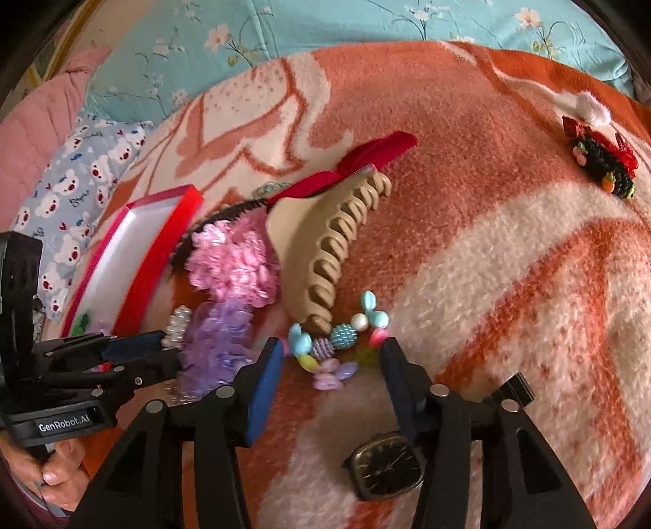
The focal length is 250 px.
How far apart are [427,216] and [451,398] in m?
0.11

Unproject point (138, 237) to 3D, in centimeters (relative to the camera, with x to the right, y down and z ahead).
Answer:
(-27.4, -6.0, 27.8)

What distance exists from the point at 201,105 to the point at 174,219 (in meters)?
0.33

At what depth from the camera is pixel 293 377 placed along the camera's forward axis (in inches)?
4.96

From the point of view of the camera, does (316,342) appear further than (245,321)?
No

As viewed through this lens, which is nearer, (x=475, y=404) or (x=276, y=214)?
(x=475, y=404)

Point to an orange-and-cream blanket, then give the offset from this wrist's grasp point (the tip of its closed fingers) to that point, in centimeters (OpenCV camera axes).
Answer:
(489, 171), offset (11.7, -11.7, 1.8)

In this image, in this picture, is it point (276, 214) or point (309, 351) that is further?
point (276, 214)

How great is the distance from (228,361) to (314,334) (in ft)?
0.18

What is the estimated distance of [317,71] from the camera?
28.4cm

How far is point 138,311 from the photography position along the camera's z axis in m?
0.19

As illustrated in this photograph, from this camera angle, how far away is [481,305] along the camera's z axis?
4.28 inches

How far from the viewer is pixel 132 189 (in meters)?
0.38

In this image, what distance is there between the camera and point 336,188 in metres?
0.17

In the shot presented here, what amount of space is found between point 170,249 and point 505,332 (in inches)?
11.27

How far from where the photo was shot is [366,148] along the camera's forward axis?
0.18 meters

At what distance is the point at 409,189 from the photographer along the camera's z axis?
16.9 cm

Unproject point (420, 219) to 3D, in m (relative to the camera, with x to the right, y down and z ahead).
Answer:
(0.057, -0.038, 0.149)
